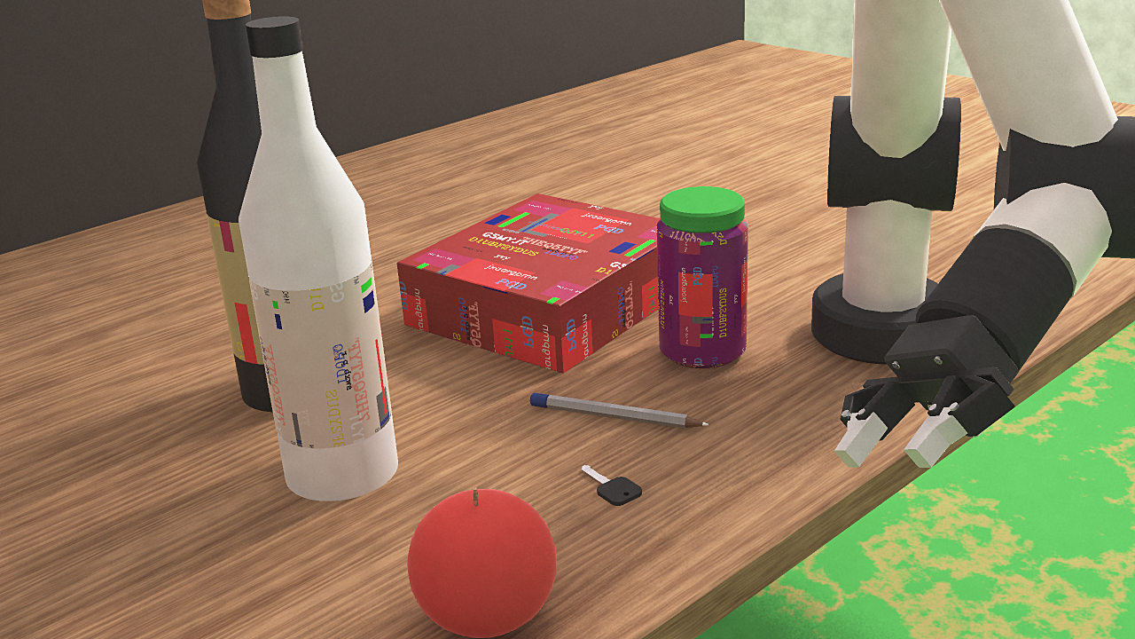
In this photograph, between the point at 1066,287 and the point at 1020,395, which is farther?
the point at 1020,395

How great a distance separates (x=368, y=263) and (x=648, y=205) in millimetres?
550

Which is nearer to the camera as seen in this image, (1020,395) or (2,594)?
(2,594)

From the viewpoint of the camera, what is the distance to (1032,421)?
8.118ft

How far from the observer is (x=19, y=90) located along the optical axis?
46.68 inches

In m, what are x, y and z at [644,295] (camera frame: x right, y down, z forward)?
(0.063, -0.019, 0.996)

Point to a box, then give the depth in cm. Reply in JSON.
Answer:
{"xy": [536, 280], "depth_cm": 94.3}

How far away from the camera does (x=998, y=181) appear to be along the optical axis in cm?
73.8

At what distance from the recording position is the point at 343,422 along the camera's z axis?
76.1cm

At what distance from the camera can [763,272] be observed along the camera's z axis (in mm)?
1080

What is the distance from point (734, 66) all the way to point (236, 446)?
111.9 centimetres

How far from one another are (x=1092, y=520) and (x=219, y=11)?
1886mm

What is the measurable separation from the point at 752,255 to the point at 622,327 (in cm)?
19.8

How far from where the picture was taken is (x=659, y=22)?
177.0 centimetres

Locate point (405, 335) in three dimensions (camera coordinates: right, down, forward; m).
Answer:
(-0.134, 0.014, 1.000)

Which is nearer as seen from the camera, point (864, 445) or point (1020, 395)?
point (864, 445)

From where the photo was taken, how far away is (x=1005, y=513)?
7.191ft

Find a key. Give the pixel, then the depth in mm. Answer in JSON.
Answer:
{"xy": [614, 487], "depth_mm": 775}

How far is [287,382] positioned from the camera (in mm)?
750
